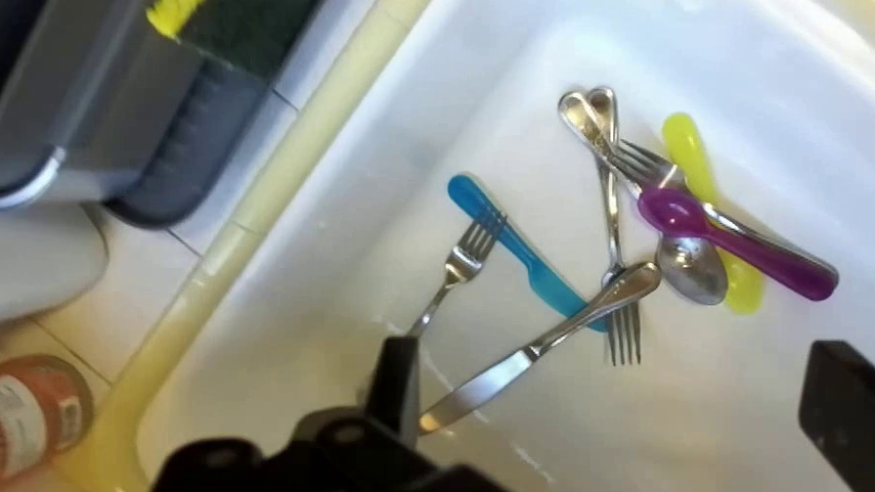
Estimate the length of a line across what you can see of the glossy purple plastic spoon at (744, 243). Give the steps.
Actual size ≈ 15.6 cm
Endpoints: (639, 197), (836, 285)
Apparent size = √((836 − 639)² + (285 − 197)²) = 216 px
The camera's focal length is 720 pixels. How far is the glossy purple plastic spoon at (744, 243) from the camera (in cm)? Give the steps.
Distance = focal length × actual size / apparent size = 720 × 15.6 / 216 = 52.0 cm
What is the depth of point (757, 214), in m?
0.54
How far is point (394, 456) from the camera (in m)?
0.11
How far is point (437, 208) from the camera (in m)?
0.58
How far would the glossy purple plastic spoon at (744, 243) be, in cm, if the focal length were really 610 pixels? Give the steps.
Distance = focal length × actual size / apparent size = 610 × 15.6 / 216 = 44.1 cm
